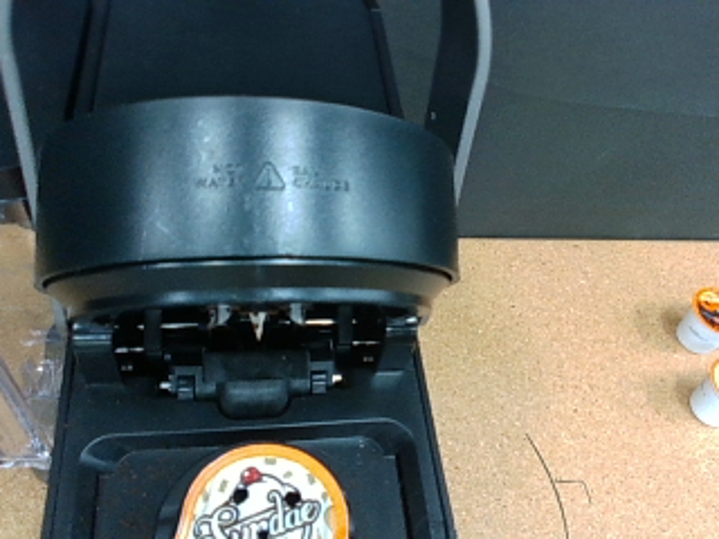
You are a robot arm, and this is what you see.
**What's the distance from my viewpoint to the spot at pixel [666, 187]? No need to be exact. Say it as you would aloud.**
fifty-nine centimetres

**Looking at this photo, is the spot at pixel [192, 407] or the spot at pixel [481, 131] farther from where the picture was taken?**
the spot at pixel [481, 131]

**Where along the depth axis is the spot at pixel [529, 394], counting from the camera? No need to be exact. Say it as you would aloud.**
fifty-five centimetres

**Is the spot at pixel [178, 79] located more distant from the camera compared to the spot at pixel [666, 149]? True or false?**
false

